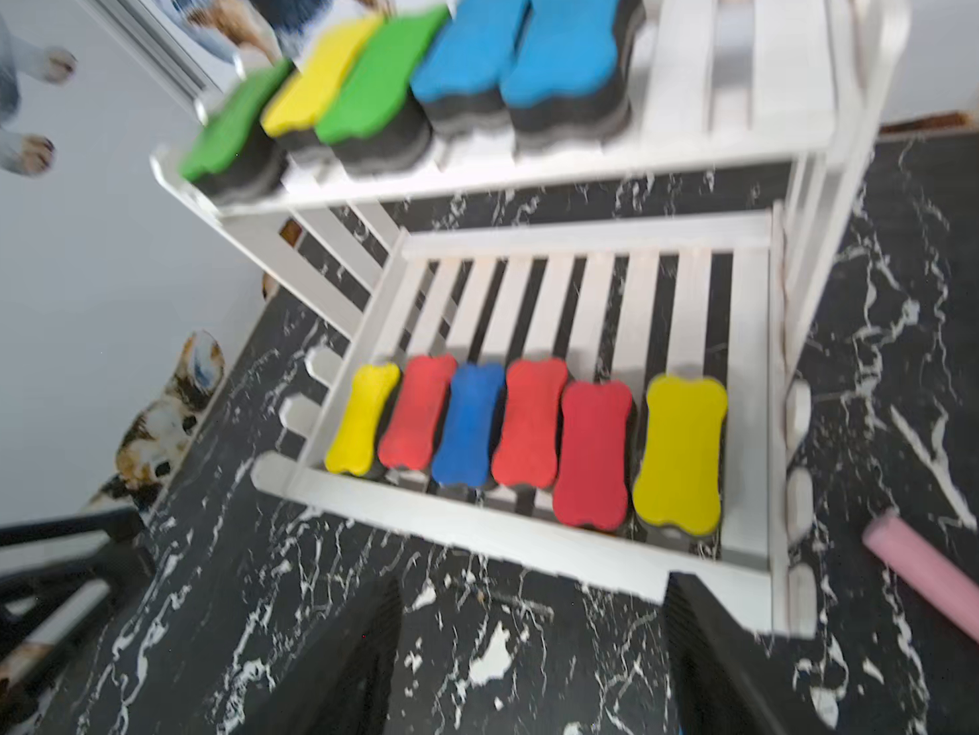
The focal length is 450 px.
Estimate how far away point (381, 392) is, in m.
0.293
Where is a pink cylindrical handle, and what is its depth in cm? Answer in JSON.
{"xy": [890, 537], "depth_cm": 27.3}
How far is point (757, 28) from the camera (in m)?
0.140
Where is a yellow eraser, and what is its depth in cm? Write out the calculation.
Position in the image: (673, 490)
Edges: (674, 526), (686, 380)
Apparent size = √((686 − 674)² + (526 − 380)²) = 146 px
True size ≈ 6.7 cm
Depth = focal length × true size ÷ apparent size = 450 × 6.7 ÷ 146 = 20.7 cm
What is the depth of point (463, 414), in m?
0.263
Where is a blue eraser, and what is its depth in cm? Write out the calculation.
Position in the image: (462, 460)
Edges: (458, 483), (477, 365)
Apparent size = √((477 − 458)² + (483 − 365)²) = 120 px
True size ≈ 6.7 cm
Depth = focal length × true size ÷ apparent size = 450 × 6.7 ÷ 120 = 25.1 cm
